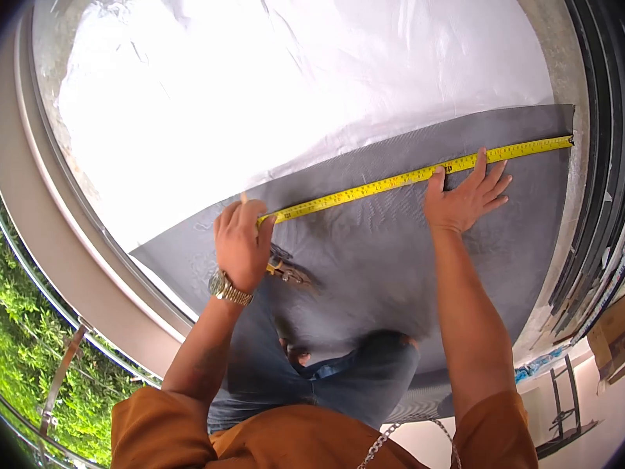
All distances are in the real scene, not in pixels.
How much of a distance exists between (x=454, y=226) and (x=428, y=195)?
0.076 meters

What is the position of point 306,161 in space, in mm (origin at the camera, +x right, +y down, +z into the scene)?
(-10, -120, 386)

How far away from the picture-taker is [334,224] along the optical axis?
1.511 ft

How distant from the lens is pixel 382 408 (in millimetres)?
461

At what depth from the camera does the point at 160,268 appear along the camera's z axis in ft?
2.299

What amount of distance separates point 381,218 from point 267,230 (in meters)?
0.208

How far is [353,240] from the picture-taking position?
0.482m

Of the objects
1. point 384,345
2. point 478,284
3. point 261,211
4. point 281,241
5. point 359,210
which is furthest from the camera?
point 384,345

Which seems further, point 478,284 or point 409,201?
point 409,201

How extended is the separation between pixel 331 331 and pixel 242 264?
55.4cm

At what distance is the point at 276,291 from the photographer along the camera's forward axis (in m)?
0.661

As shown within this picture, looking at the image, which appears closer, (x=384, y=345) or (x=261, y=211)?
(x=261, y=211)

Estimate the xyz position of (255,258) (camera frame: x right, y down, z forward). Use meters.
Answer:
(-0.084, 0.036, 0.350)

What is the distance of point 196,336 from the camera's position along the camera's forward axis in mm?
306

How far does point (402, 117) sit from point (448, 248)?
213 millimetres

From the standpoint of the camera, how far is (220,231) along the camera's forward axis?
1.166 feet

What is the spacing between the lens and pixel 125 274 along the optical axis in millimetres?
707

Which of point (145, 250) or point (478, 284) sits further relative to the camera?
point (145, 250)

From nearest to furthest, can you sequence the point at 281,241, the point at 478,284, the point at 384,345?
1. the point at 478,284
2. the point at 281,241
3. the point at 384,345

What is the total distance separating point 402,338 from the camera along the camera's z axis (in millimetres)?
635

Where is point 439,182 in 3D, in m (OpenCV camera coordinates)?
(0.202, -0.083, 0.336)

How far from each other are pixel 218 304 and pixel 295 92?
0.328 metres

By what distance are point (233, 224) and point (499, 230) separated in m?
0.512
